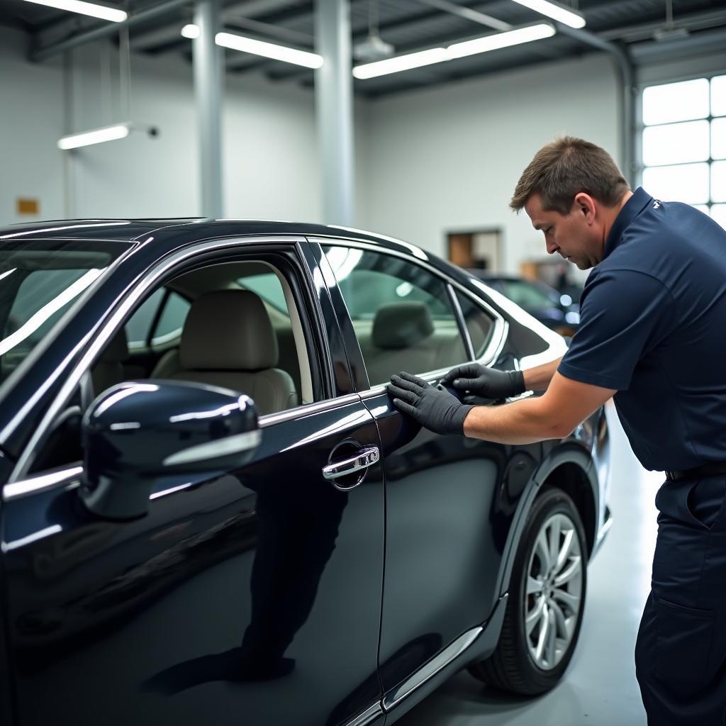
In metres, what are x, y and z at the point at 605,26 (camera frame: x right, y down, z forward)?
(4.01, -5.56, 13.27)

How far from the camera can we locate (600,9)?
12.3 metres

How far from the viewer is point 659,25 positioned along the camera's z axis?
12.7 m

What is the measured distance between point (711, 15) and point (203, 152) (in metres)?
7.73

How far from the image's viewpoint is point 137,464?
3.53 feet

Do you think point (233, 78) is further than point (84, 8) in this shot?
Yes

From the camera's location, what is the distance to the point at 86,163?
43.7ft

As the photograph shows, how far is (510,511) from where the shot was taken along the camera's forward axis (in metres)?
2.22

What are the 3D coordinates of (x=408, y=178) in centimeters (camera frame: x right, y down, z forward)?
(99, -408, 1773)

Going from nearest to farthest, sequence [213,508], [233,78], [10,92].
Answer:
[213,508]
[10,92]
[233,78]

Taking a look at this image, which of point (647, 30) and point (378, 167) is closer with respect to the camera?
point (647, 30)

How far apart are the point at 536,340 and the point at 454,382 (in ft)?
1.99

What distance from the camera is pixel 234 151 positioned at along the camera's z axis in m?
15.6

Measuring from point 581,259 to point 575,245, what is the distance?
0.07 meters

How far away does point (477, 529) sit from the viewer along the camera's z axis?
2088 mm

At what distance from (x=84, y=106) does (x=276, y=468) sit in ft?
44.2

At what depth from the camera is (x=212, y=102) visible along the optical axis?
10344 mm

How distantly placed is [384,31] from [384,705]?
44.1 feet

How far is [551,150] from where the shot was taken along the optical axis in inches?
71.3

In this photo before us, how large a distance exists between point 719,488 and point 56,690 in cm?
133

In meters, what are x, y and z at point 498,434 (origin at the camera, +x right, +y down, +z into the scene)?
(0.31, 0.16, 1.83)

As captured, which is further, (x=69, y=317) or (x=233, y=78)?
(x=233, y=78)

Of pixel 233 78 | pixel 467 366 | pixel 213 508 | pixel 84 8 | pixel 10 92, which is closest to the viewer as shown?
pixel 213 508
